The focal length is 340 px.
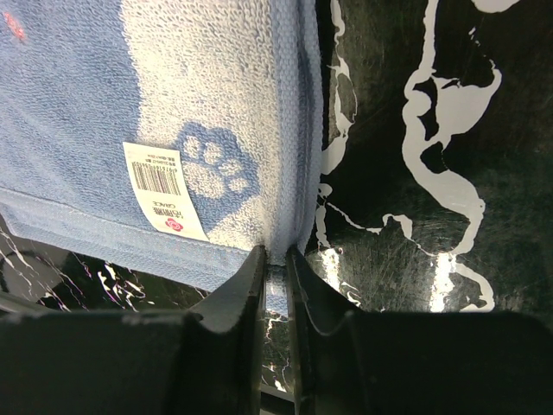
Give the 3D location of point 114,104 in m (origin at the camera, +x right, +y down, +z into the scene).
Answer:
(-0.065, -0.042, 0.133)

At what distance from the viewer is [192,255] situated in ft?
0.556

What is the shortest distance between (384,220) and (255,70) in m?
0.068

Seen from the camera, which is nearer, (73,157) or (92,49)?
(92,49)

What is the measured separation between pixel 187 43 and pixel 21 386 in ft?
0.337

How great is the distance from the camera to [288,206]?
0.121m

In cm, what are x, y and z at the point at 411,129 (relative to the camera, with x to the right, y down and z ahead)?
(3.9, -2.5, 10.1)

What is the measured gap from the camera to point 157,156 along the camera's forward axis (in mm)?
138

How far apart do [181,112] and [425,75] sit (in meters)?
0.081

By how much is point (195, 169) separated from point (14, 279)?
33.0 cm

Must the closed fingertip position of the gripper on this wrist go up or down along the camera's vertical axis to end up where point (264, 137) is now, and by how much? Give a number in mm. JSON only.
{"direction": "up", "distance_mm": 44}

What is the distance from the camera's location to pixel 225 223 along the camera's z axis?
14.5 cm

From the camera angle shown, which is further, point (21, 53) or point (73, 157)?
point (73, 157)

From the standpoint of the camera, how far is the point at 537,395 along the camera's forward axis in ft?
0.097

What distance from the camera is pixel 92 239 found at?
0.202 m

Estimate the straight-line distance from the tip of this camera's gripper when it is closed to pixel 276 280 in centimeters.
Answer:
1.2

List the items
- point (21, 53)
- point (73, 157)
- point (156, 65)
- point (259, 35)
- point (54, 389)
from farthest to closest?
point (73, 157) → point (21, 53) → point (156, 65) → point (259, 35) → point (54, 389)

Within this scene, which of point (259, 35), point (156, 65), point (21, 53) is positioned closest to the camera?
point (259, 35)

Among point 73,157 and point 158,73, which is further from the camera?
point 73,157

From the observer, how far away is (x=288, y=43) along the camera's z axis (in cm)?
9.2

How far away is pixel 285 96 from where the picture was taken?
100 millimetres

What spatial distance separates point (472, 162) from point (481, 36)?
3.4 centimetres

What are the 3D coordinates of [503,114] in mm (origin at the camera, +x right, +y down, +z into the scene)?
(59, -26, 89)

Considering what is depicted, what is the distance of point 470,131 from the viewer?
95 mm

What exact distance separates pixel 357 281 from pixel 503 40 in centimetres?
9.9

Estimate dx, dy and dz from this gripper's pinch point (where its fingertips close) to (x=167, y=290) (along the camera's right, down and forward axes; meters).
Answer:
(-0.072, 0.033, 0.072)

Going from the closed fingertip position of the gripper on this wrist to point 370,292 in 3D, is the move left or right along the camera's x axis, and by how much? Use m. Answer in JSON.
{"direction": "right", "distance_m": 0.041}
